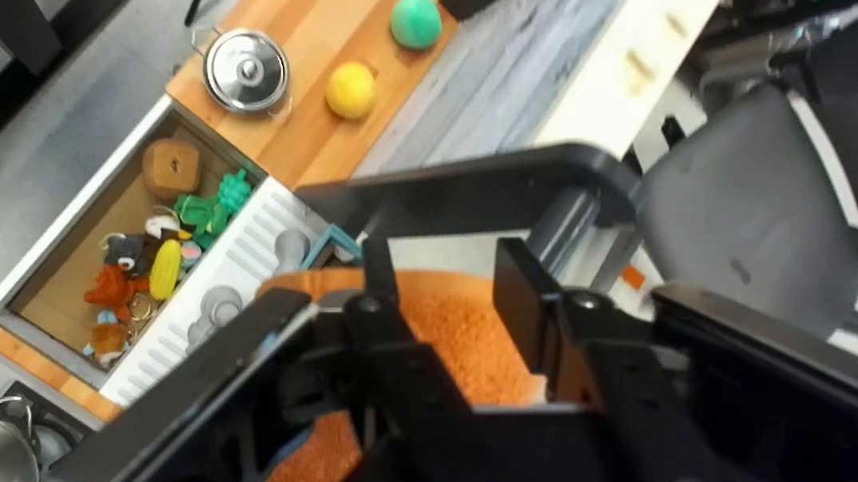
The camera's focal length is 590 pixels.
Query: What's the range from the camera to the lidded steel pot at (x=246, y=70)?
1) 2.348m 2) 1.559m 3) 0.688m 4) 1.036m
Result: 3
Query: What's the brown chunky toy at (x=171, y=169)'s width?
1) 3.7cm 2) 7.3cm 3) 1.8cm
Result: 2
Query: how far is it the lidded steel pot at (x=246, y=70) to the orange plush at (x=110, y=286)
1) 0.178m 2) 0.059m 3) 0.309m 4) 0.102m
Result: 3
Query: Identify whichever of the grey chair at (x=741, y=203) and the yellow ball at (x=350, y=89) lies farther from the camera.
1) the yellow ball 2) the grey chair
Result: 2
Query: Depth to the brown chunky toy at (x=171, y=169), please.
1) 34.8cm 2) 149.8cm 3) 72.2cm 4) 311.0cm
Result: 3
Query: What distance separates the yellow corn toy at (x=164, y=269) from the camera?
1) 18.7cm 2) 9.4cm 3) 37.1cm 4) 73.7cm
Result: 4
